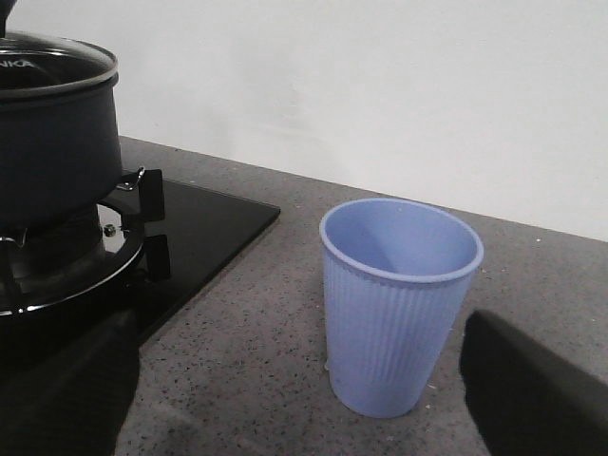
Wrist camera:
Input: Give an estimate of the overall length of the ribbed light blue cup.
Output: 11.9 cm.
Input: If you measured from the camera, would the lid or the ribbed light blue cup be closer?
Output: The ribbed light blue cup.
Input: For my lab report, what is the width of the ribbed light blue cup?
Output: 7.1 cm.
